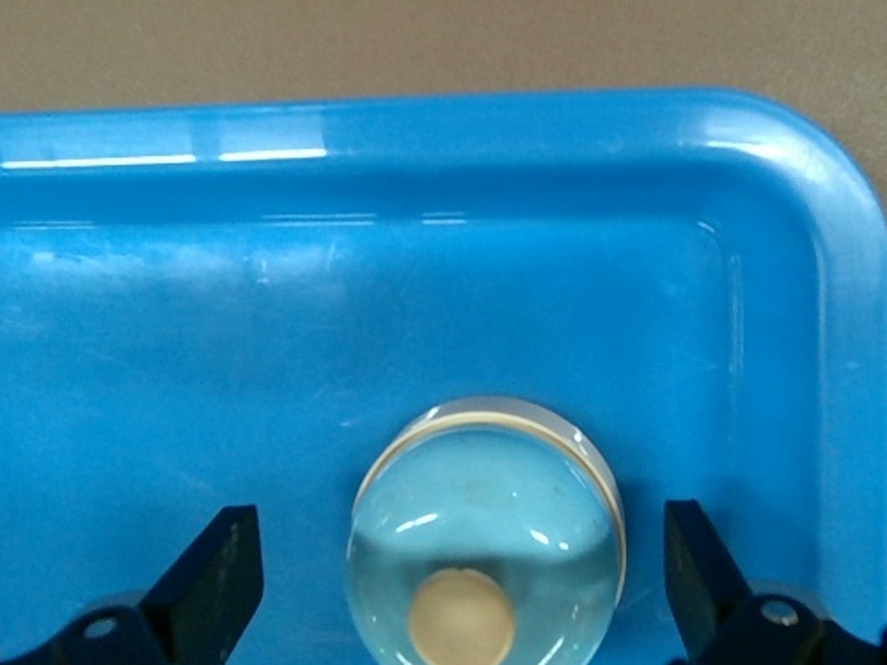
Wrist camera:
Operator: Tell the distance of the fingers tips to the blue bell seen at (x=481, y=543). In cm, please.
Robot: 3.4 cm
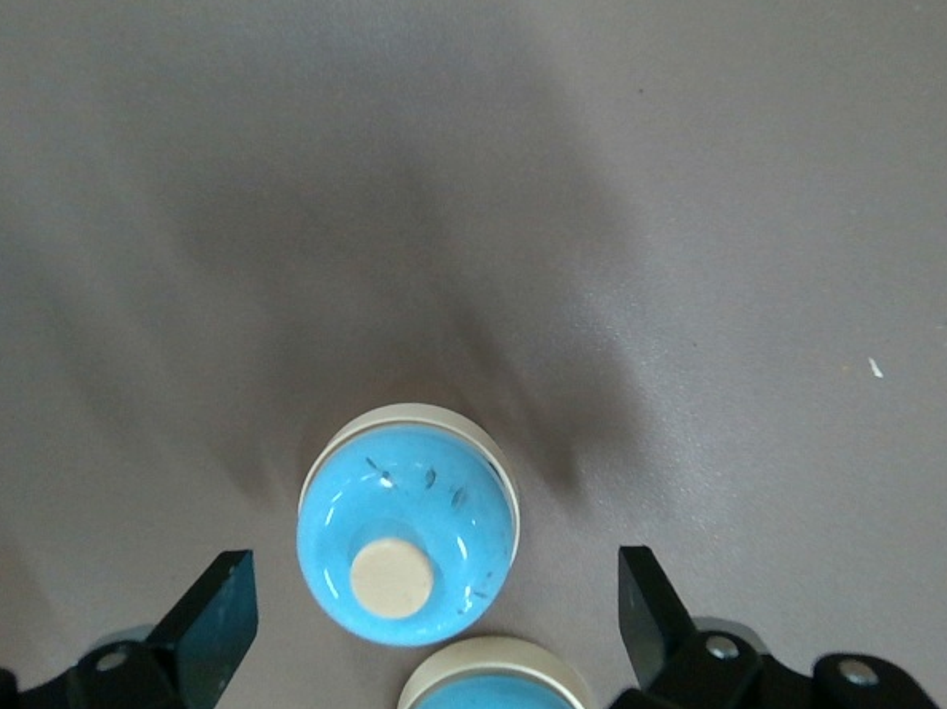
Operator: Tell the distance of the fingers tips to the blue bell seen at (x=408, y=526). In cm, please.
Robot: 2.3 cm
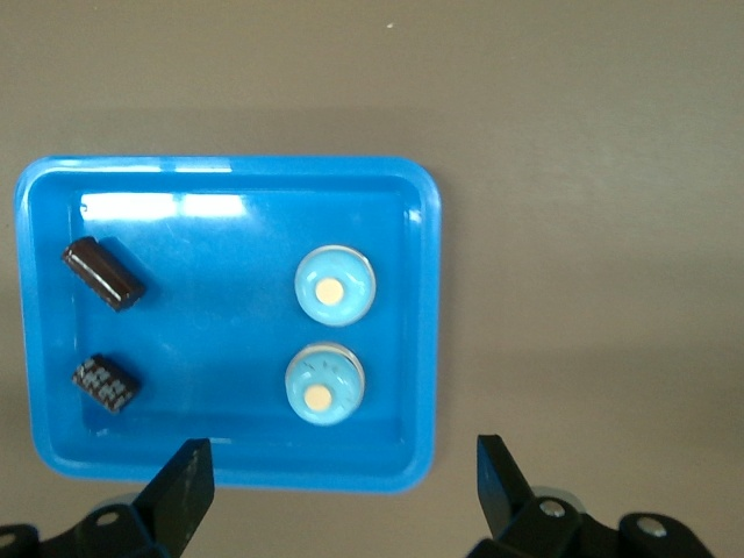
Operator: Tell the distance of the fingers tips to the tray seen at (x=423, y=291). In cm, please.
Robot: 18.8 cm
